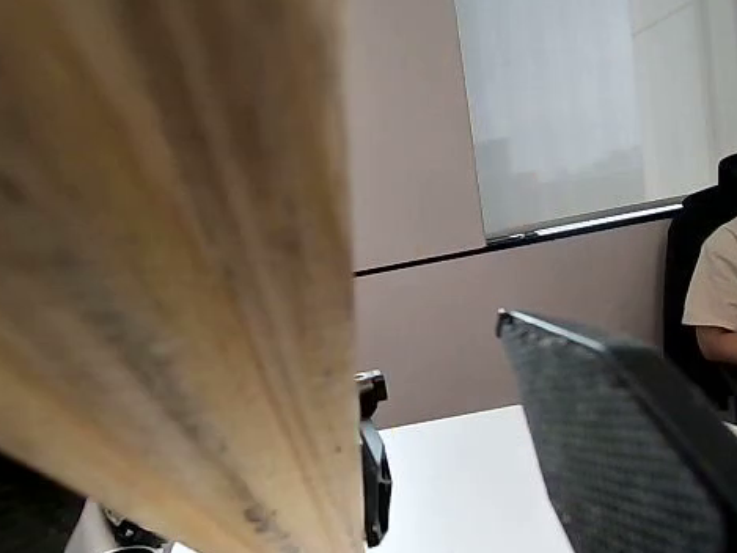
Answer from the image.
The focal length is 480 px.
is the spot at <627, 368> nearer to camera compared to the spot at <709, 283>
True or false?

True

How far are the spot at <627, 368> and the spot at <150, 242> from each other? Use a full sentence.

The spot at <627, 368> and the spot at <150, 242> are 6.4 cm apart.

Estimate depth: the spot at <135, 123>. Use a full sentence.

The spot at <135, 123> has a depth from the camera of 5.9 cm.

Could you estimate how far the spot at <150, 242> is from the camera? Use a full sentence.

The range from the camera to the spot at <150, 242> is 6.2 cm.

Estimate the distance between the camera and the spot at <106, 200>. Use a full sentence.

In camera coordinates, the spot at <106, 200> has a depth of 5.9 cm.

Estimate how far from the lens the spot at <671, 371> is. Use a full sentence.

Along the camera's viewing axis, the spot at <671, 371> is 6.2 cm out.

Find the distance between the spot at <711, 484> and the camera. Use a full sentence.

The spot at <711, 484> has a depth from the camera of 4.9 cm.

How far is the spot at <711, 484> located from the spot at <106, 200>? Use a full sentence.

As the crow flies, the spot at <711, 484> to the spot at <106, 200> is 7.4 cm.

